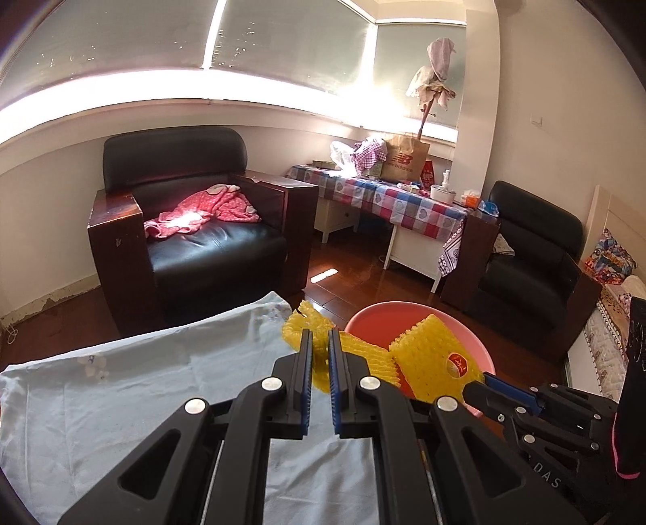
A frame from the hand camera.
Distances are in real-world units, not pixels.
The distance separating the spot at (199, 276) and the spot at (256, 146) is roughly 1.11 m.
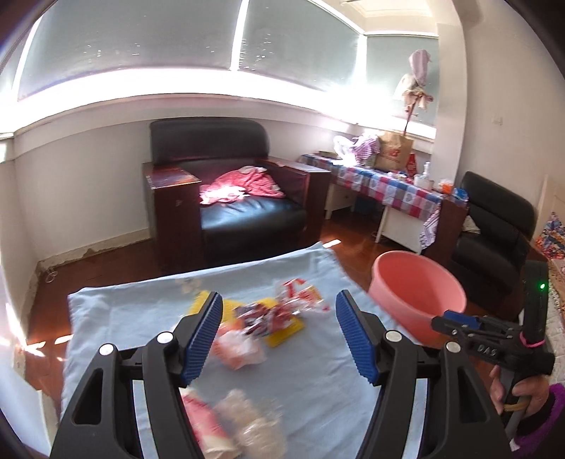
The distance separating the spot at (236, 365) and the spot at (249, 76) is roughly 1.70 m.
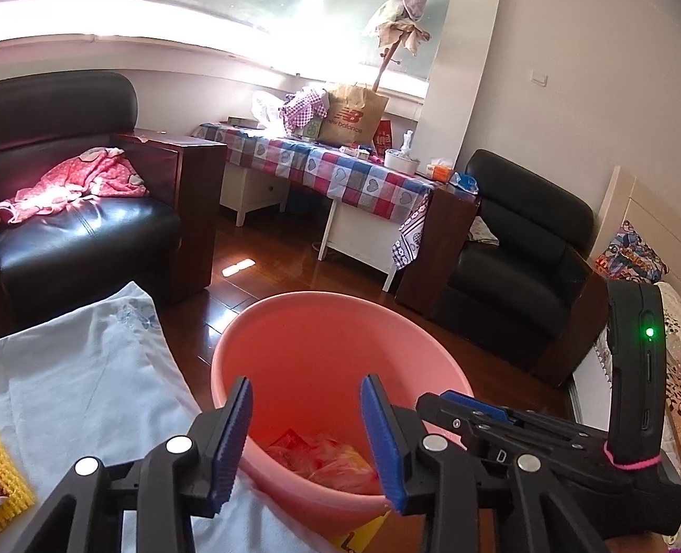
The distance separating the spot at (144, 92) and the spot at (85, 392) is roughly 1.55 m.
